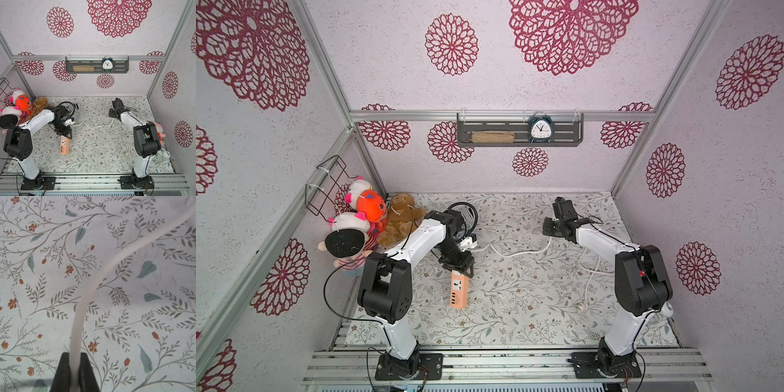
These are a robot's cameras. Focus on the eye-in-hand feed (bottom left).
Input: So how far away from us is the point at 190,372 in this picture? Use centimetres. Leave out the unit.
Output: 19.2
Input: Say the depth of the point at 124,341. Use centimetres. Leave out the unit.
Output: 19.5
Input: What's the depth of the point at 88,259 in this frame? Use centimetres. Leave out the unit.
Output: 21.3
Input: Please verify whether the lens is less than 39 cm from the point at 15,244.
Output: yes
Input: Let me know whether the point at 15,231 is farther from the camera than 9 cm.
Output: yes
